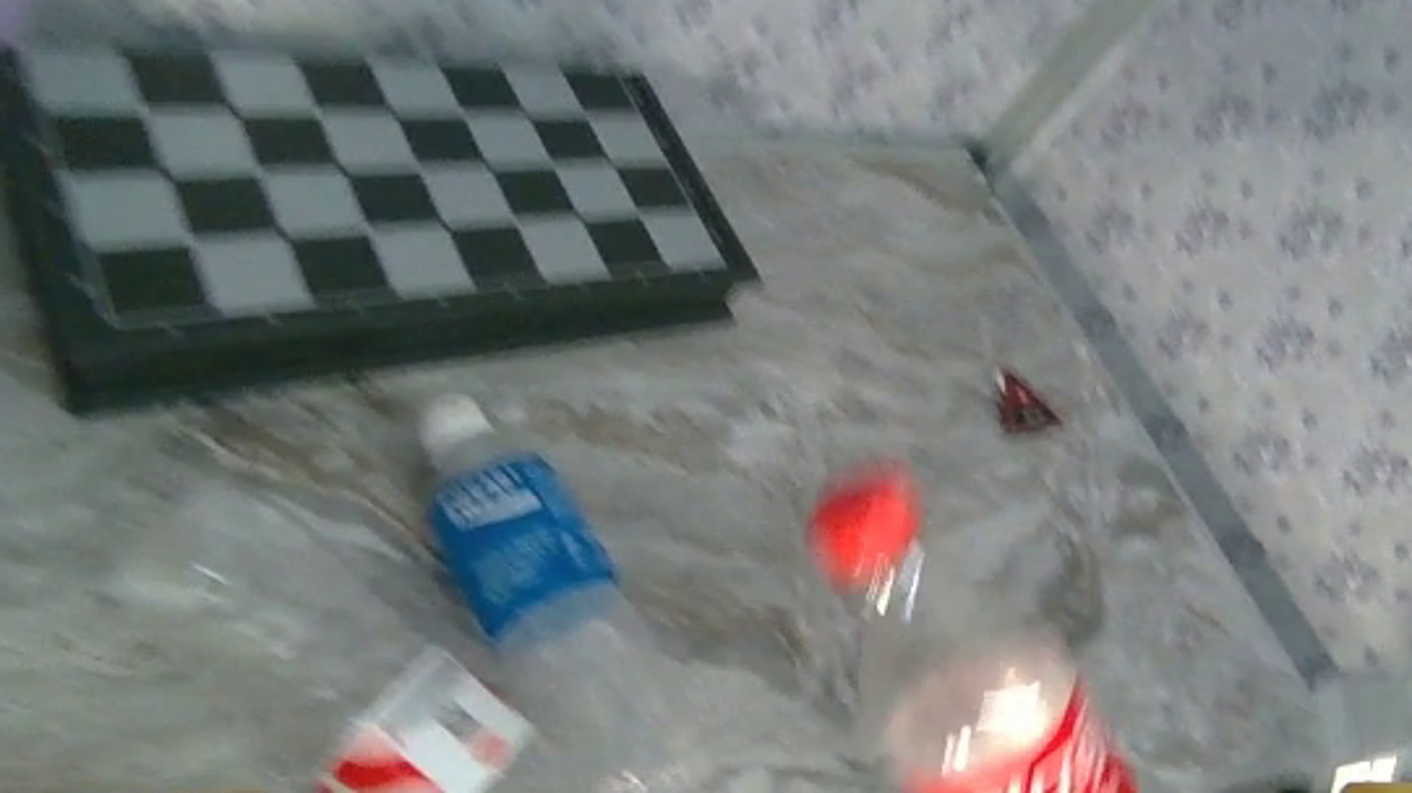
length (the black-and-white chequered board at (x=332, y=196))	36 centimetres.
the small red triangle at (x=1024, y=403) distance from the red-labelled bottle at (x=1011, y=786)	48 centimetres.
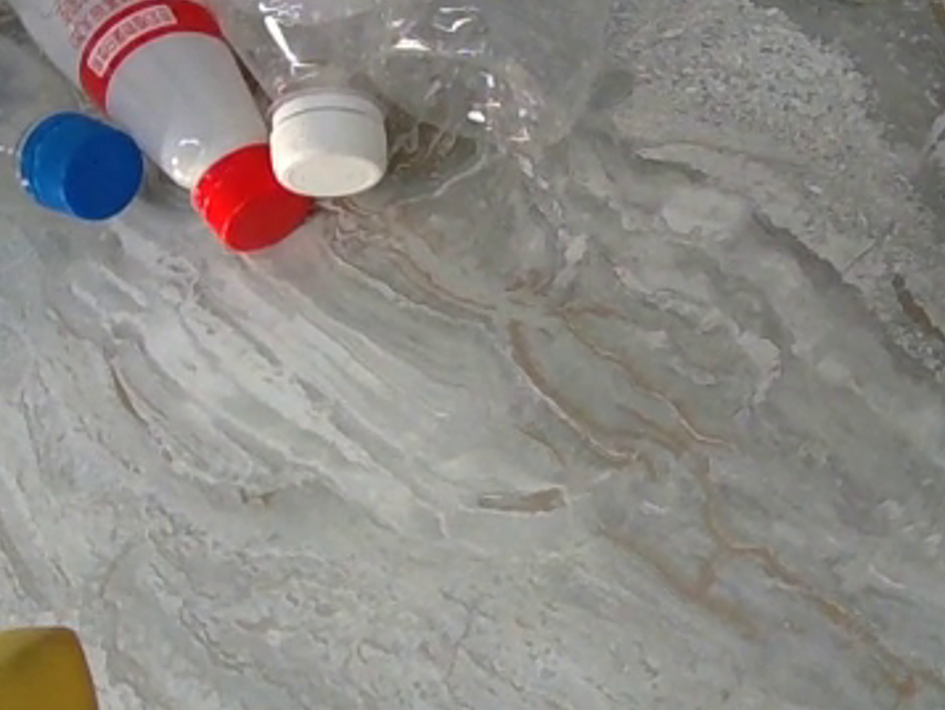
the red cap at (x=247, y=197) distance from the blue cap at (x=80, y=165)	5 centimetres.
